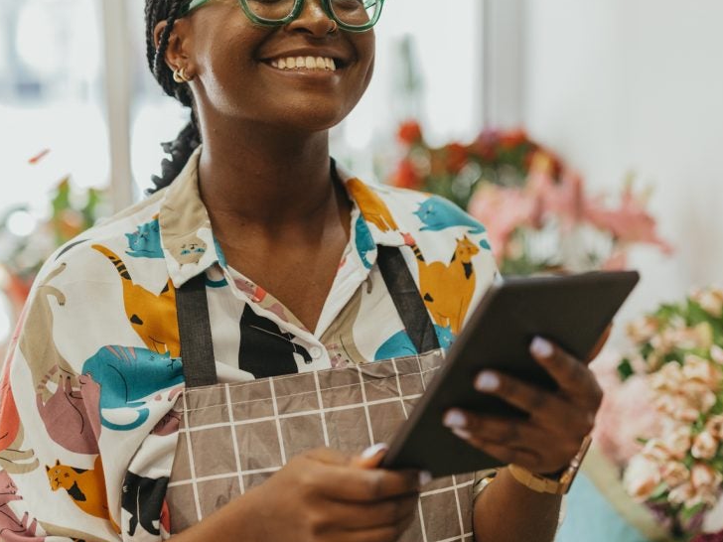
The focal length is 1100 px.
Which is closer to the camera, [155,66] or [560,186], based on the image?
[155,66]

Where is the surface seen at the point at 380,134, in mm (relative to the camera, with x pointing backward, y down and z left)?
(-3476, -432, -61)

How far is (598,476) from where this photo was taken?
5.38ft

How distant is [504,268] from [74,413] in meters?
1.58

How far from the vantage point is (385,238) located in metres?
1.11

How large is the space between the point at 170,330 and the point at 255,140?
0.20 meters

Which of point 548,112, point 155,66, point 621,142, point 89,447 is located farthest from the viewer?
point 548,112

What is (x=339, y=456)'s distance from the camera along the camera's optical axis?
32.5 inches

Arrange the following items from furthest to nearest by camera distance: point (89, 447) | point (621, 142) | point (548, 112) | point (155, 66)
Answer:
1. point (548, 112)
2. point (621, 142)
3. point (155, 66)
4. point (89, 447)

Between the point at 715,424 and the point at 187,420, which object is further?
the point at 715,424

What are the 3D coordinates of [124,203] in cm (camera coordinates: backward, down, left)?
(-333, -21, 72)

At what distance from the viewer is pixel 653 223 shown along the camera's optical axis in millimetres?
2150

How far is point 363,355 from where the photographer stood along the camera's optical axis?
106cm

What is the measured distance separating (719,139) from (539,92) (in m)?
1.31

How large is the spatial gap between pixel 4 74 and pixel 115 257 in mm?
2526

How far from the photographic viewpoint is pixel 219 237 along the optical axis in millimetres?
1085

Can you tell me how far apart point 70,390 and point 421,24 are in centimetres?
272

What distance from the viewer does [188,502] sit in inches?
38.6

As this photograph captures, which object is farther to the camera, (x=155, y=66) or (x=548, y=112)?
(x=548, y=112)

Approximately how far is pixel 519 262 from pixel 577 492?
2.52ft

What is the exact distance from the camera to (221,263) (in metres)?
1.04

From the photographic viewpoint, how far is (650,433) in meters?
1.55

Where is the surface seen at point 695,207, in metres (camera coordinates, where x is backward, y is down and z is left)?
(-2.13, -0.12, -0.64)
